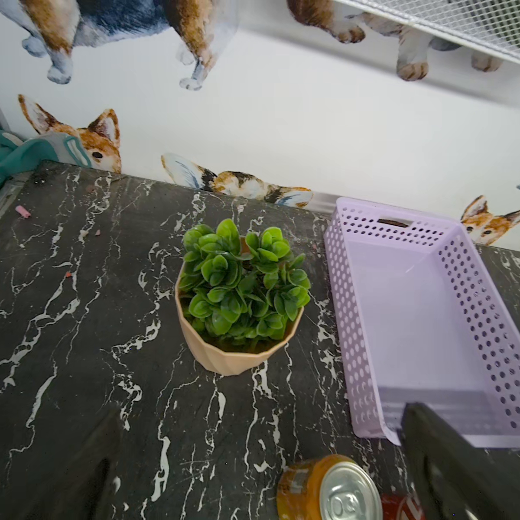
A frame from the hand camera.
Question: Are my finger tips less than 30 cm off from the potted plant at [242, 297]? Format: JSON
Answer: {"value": true}

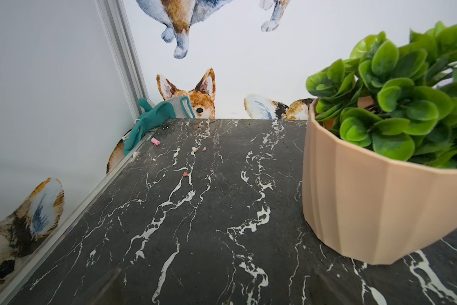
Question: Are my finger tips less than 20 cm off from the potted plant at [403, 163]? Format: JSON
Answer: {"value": true}

